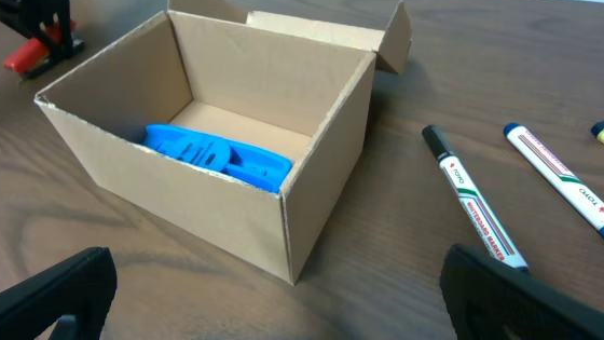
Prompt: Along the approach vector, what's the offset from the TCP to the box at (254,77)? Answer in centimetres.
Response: 22.7 centimetres

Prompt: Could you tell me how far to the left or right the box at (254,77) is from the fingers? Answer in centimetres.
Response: 1.9 centimetres to the left

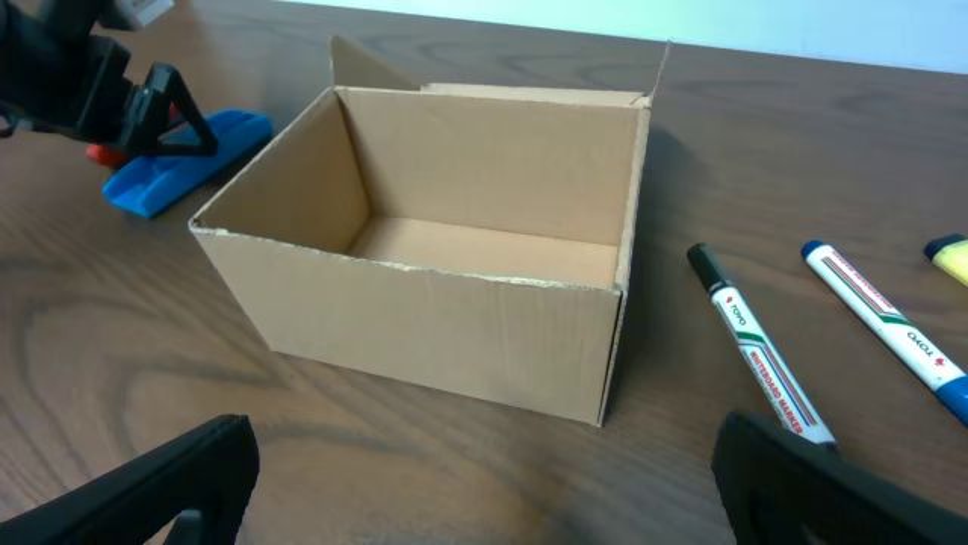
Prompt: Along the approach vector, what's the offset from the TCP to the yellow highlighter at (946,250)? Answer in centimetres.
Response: 19.1 centimetres

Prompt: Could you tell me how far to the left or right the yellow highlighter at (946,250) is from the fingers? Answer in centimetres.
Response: 26.9 centimetres to the right

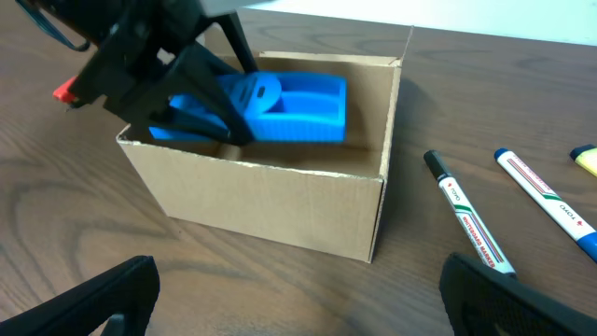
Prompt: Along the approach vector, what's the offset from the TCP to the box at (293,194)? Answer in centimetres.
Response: 10.1 centimetres

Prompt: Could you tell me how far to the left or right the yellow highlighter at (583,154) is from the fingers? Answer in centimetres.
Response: 26.9 centimetres to the right

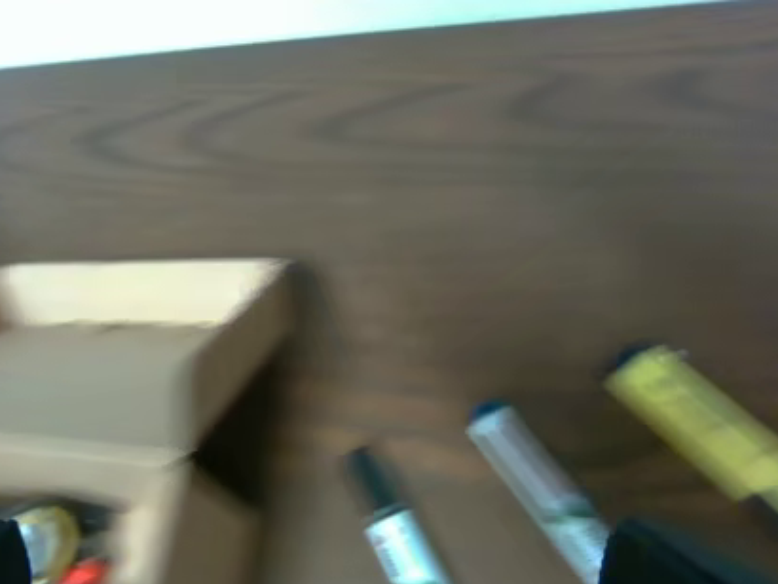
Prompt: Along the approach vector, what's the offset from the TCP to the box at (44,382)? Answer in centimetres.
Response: 19.5 centimetres

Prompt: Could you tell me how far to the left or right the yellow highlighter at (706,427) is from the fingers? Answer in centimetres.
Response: 18.8 centimetres to the right

